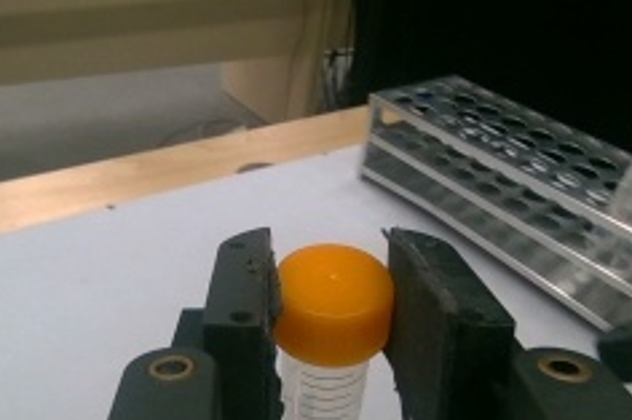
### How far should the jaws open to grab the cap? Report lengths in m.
0.018

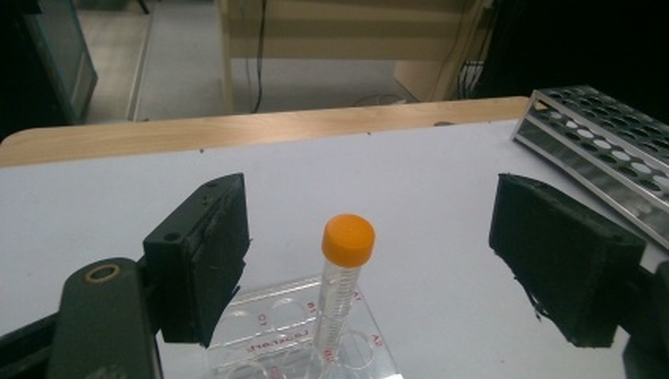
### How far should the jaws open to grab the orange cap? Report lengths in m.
0.019

